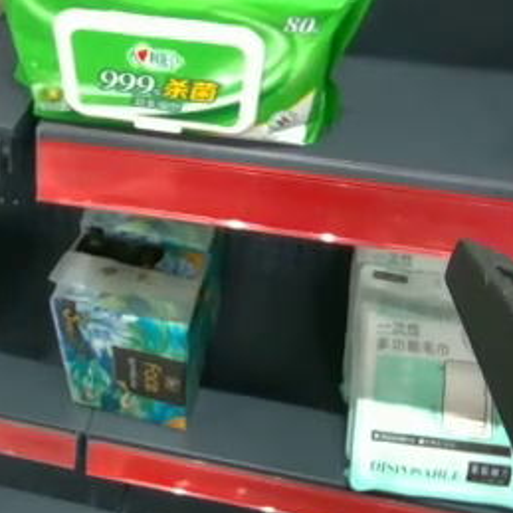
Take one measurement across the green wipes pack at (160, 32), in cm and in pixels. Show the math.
Actual size ≈ 18.6 cm
Opposite edges: (10, 23), (346, 44)
Apparent size = √((346 - 10)² + (44 - 23)²) = 337 px
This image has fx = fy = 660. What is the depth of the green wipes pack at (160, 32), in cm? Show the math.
Depth = focal length × actual size / apparent size = 660 × 18.6 / 337 = 36.4 cm
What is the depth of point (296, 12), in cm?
33.3
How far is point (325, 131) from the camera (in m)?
0.414
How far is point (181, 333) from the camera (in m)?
0.578
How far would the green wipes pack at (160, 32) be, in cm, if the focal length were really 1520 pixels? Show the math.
Depth = focal length × actual size / apparent size = 1520 × 18.6 / 337 = 83.9 cm
